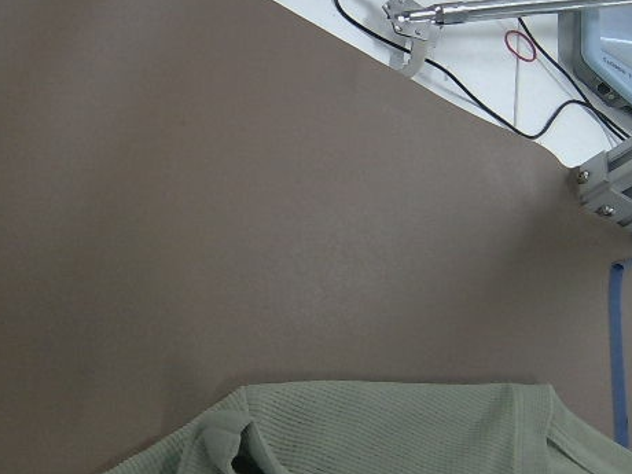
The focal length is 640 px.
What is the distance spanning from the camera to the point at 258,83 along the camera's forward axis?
0.341 meters

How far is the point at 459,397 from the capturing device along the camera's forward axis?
0.312 metres

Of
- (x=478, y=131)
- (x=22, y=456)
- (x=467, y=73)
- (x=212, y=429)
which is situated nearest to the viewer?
(x=22, y=456)

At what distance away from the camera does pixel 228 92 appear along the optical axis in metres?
0.328

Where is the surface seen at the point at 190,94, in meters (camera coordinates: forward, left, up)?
(0.315, 0.063, 0.072)

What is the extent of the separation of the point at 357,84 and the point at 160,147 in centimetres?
13.8

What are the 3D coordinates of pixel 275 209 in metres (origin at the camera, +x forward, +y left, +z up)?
(0.310, 0.020, 0.013)

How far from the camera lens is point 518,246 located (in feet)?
1.251

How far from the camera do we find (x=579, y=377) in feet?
1.177

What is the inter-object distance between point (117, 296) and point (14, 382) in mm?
50

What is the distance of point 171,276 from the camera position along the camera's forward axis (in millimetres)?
268

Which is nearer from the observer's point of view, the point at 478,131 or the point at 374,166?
the point at 374,166

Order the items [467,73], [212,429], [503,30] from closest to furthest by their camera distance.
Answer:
[212,429]
[467,73]
[503,30]

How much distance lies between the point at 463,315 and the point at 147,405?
0.565 ft

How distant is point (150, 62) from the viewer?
1.022ft

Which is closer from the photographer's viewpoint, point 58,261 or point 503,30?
point 58,261

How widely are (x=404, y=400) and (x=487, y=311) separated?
0.263ft

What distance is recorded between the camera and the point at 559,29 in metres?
0.746

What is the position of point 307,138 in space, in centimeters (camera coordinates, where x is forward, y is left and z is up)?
(34.0, 0.5, 5.3)

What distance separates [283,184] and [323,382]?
99 millimetres

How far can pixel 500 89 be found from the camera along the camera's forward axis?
2.085ft

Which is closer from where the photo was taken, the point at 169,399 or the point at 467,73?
the point at 169,399

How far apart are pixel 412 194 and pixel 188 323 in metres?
0.156
